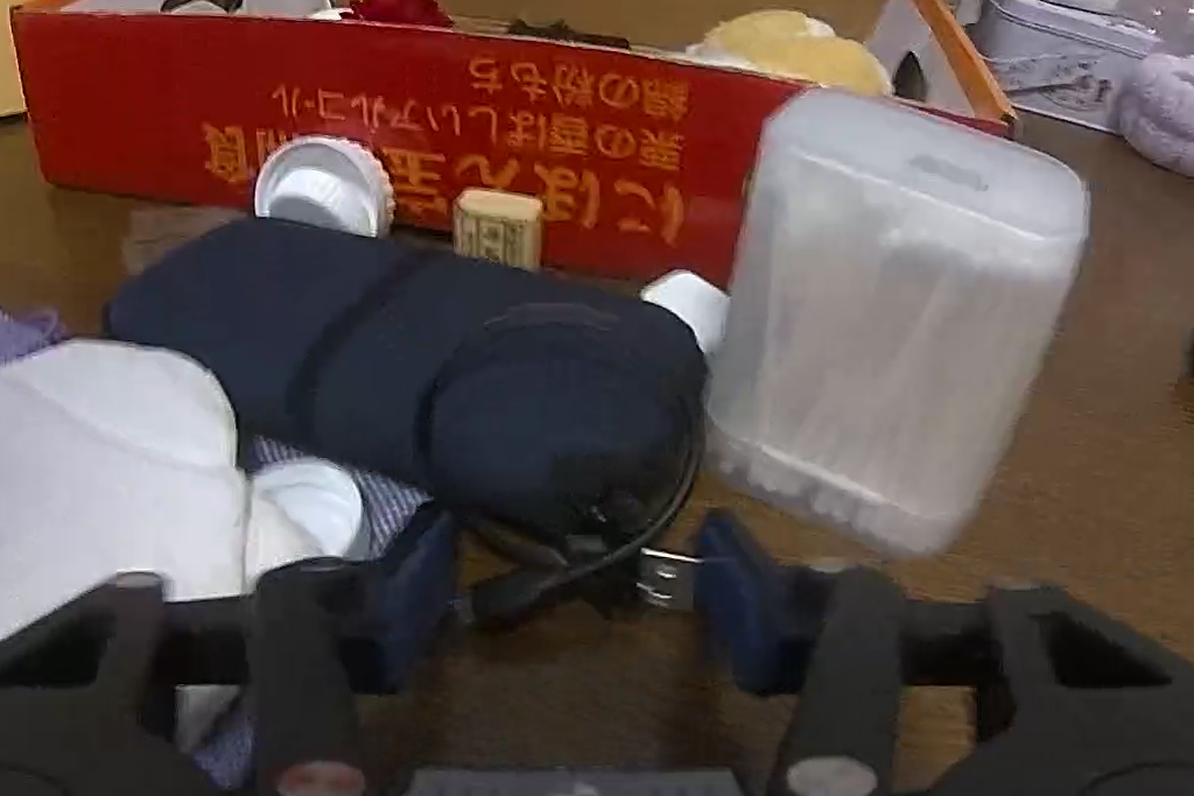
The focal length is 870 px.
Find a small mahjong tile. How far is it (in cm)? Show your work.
Location: (499, 227)
Endpoints: (452, 219), (542, 235)
Span in the image = √((542 − 452)² + (235 − 219)²) = 91 px
True span ≈ 2.4 cm
Depth = focal length × true span ÷ span in the image = 870 × 2.4 ÷ 91 = 22.9 cm
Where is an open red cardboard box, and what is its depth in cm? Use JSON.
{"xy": [374, 122], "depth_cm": 24.2}
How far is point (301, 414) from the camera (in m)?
0.164
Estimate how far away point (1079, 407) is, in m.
0.221
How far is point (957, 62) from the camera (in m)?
0.260
